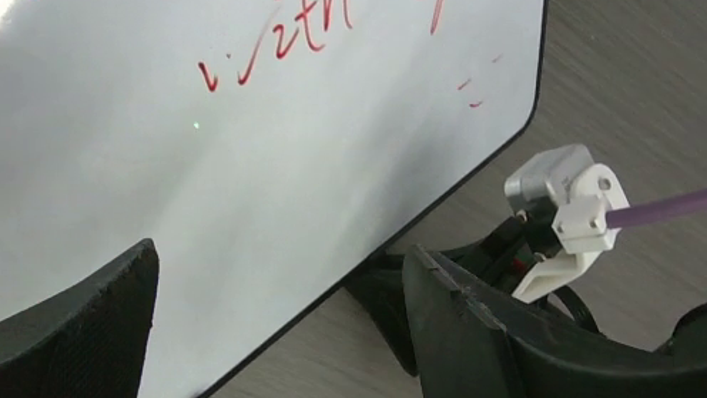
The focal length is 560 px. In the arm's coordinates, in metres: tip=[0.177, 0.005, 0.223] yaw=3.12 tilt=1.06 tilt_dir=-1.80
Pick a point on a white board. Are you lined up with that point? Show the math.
White board: pixel (285, 166)
Going straight down, the gripper lands at: (170, 264)
Offset right in the image ≈ 0.039 m
Offset up in the image ≈ 0.046 m
Image right, in the arm's axes = (cos(yaw), sin(yaw)) = (cos(3.12), sin(3.12)) = (-1.000, 0.022)
Image up, in the arm's axes = (-sin(yaw), cos(yaw)) = (-0.022, -1.000)
Move = offset right × image right + offset up × image up = 0.039 × (-1.000, 0.022) + 0.046 × (-0.022, -1.000) = (-0.040, -0.045) m
Target = tip + move = (0.177, 0.005) + (-0.040, -0.045) = (0.137, -0.040) m
Length of the move = √((-0.040)² + (-0.045)²) = 0.060 m
Lined up (within 0.02 m)? 0.060 ≥ 0.02, so no
